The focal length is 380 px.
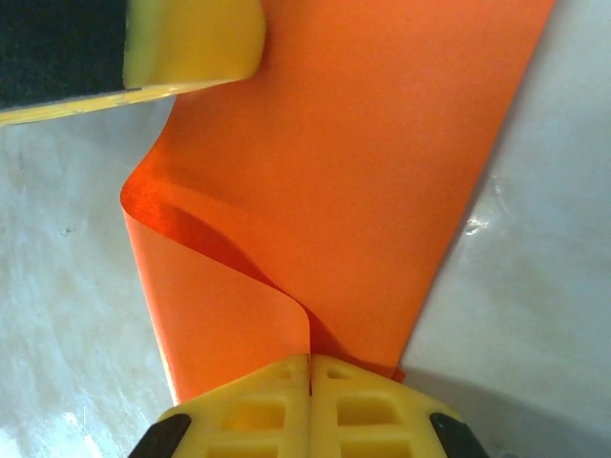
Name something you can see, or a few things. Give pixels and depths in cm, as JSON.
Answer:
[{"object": "paper", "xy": [372, 162], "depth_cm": 8.4}]

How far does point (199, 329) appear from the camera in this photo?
0.115m

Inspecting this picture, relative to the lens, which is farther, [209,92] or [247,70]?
[209,92]

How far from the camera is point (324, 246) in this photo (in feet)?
0.301

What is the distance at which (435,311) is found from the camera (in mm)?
80

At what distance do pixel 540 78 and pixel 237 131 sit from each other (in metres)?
0.072

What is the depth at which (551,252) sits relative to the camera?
69 mm

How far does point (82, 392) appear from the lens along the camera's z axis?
15.5 cm

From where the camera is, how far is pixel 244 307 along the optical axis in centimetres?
10.6

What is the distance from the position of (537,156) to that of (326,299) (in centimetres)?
5.3

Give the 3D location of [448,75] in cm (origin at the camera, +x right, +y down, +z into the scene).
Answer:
(2.9, -3.2, 7.5)

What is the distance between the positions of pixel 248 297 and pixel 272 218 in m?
0.024

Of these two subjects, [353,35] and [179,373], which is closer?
[353,35]

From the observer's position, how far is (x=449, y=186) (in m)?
0.077

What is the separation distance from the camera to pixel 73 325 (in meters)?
0.160

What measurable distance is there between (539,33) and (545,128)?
0.018 meters

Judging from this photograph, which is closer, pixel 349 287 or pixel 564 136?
pixel 564 136

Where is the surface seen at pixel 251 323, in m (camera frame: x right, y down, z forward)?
(-0.015, 0.025, 0.105)
